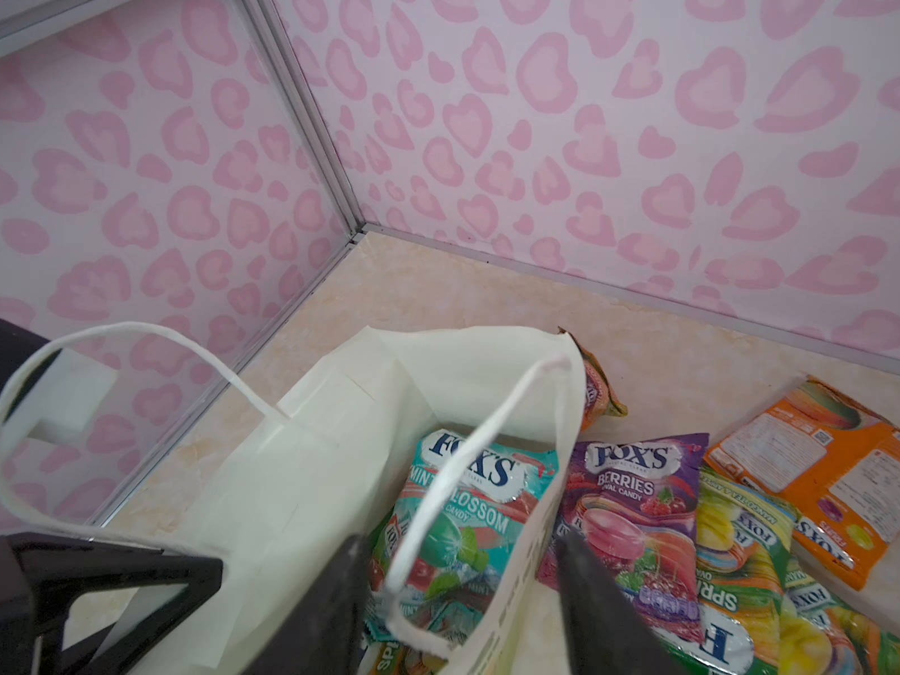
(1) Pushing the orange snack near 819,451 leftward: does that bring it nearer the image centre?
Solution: Yes.
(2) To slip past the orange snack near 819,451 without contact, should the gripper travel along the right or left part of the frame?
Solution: Left.
